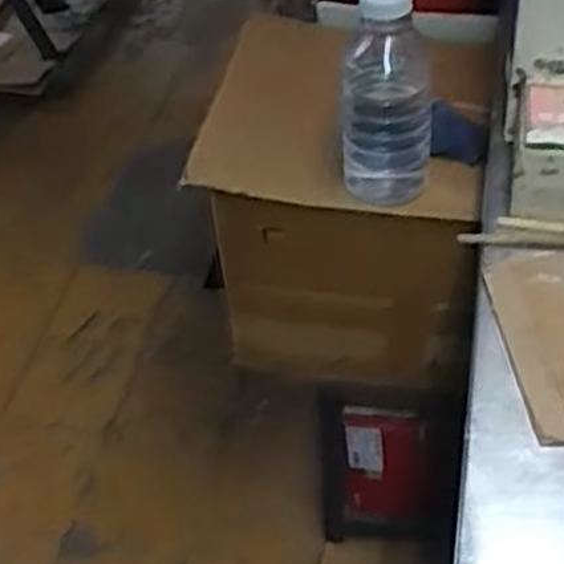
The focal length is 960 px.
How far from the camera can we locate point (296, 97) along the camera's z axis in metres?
1.092

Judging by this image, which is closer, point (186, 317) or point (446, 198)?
point (446, 198)

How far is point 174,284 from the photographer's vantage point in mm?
1995

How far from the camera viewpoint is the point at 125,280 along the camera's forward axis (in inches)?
81.28

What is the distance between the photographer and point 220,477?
5.455 ft

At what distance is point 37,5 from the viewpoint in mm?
2774

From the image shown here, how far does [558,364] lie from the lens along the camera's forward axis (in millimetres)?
737

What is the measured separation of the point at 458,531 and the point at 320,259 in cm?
50.2

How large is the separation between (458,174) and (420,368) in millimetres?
274

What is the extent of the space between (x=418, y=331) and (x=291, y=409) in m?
0.597

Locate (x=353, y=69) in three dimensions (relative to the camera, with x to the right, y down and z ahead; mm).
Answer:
(72, -213, 963)

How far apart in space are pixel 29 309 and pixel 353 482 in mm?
923

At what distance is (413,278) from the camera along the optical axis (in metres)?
1.090

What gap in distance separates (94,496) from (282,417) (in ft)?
1.126

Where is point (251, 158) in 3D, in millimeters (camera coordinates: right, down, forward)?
(-33, -137, 1076)

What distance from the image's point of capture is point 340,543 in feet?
5.092

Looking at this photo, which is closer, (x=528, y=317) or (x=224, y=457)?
(x=528, y=317)

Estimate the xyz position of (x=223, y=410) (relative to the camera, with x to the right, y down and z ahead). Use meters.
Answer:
(-0.104, 0.232, 1.742)

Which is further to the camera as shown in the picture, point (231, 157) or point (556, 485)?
point (231, 157)

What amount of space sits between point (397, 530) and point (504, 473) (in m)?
0.863

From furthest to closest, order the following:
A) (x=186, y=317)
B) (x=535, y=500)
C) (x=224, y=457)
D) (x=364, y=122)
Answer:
(x=186, y=317) → (x=224, y=457) → (x=364, y=122) → (x=535, y=500)

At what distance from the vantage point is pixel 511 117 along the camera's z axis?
956mm

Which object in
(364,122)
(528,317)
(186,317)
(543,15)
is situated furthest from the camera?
(186,317)
